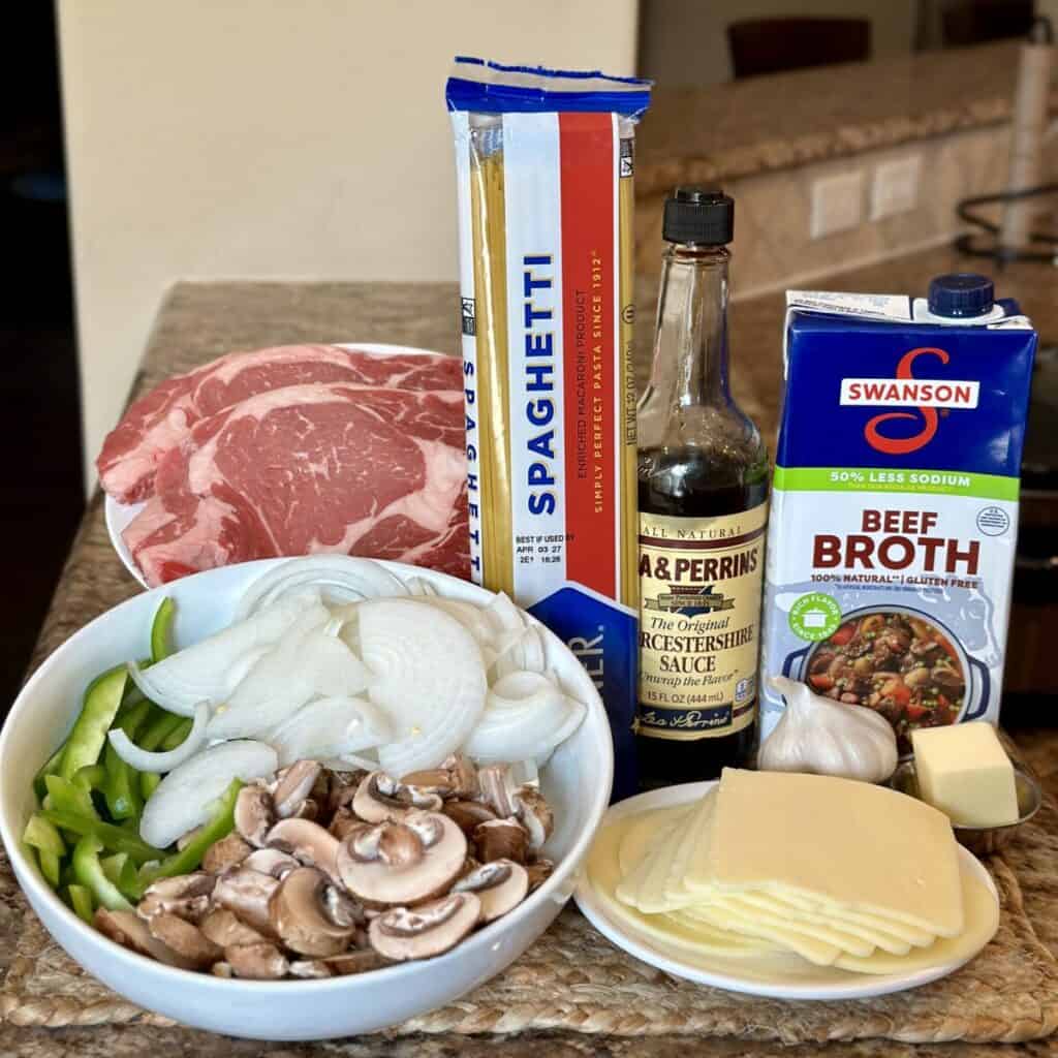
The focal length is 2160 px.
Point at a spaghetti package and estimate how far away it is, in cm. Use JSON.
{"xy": [553, 354], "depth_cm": 83.7}
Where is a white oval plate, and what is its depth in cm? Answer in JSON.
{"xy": [752, 981], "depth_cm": 78.4}
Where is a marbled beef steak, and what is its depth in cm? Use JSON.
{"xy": [297, 460], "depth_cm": 101.2}
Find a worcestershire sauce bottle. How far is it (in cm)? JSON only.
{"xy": [695, 518], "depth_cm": 86.7}
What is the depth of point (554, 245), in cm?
82.3
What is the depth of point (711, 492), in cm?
87.5
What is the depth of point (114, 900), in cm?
77.9
